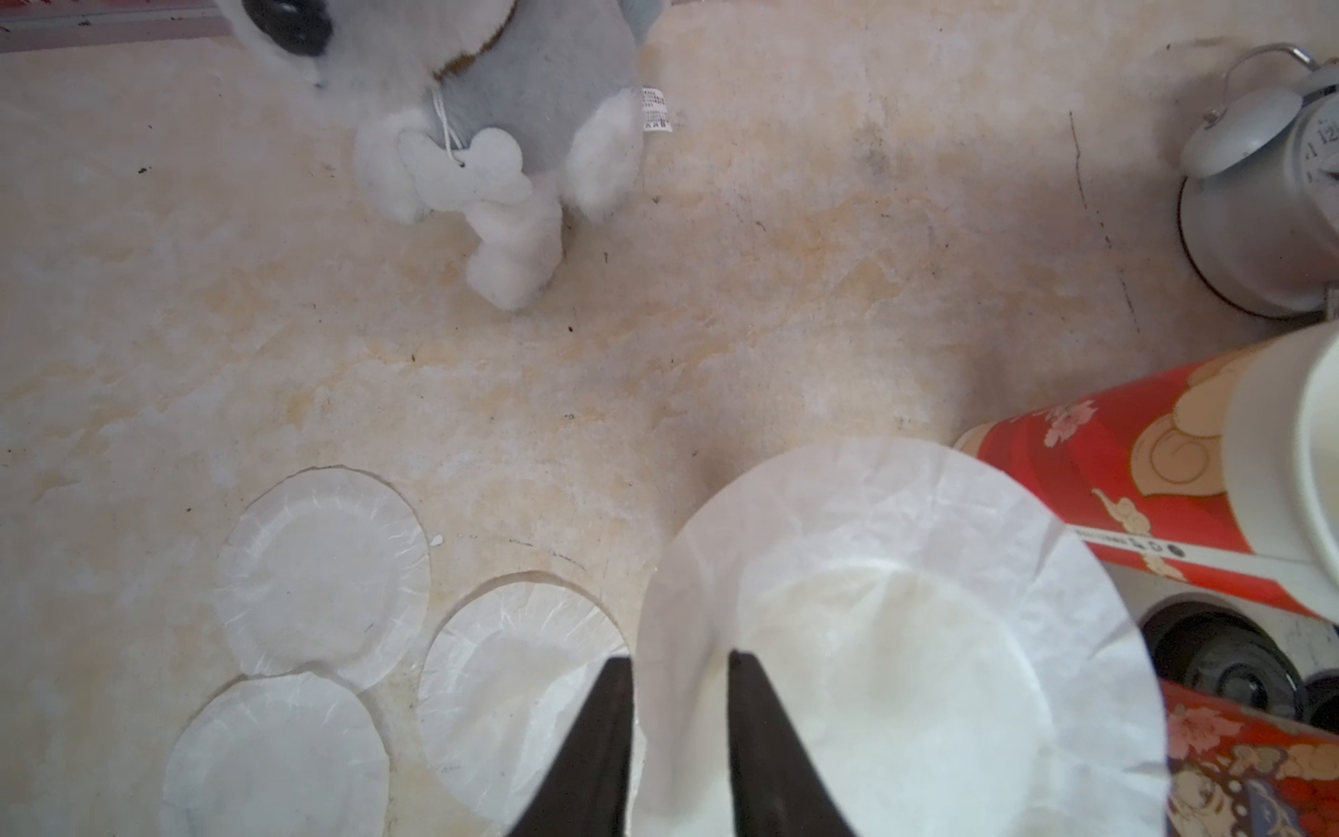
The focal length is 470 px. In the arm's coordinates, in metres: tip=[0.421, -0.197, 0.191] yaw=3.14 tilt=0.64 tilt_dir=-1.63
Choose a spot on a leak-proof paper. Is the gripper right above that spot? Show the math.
Leak-proof paper: at (906, 639)
Spot straight below the gripper: (675, 667)
Gap right in the picture: about 0.053 m
Gap up in the picture: about 0.004 m
Picture right, in the arm's axes = (cos(yaw), sin(yaw)) = (cos(3.14), sin(3.14)) = (-1.000, 0.002)
Picture up, in the arm's axes = (-sin(yaw), cos(yaw)) = (-0.002, -1.000)
Move = gap right * picture right + gap up * picture up = 0.053 * (-1.000, 0.002) + 0.004 * (-0.002, -1.000) = (-0.053, -0.004) m
Goal = tip + move = (0.421, -0.197) + (-0.053, -0.004) = (0.368, -0.201) m
Distance to move = sqrt((-0.053)^2 + (-0.004)^2) = 0.053 m
Lined up (within 0.02 m)? 0.053 >= 0.02, so no
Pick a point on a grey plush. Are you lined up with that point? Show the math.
Grey plush: at (506, 108)
Spot straight below the gripper: (675, 667)
Gap right in the picture: about -0.066 m
Gap up in the picture: about 0.182 m
Picture right, in the arm's axes = (cos(yaw), sin(yaw)) = (cos(3.14), sin(3.14)) = (-1.000, 0.002)
Picture up, in the arm's axes = (-sin(yaw), cos(yaw)) = (-0.002, -1.000)
Move = gap right * picture right + gap up * picture up = -0.066 * (-1.000, 0.002) + 0.182 * (-0.002, -1.000) = (0.066, -0.182) m
Goal = tip + move = (0.421, -0.197) + (0.066, -0.182) = (0.487, -0.379) m
Distance to move = sqrt(0.066^2 + (-0.182)^2) = 0.194 m
Lined up (within 0.02 m)? 0.194 >= 0.02, so no
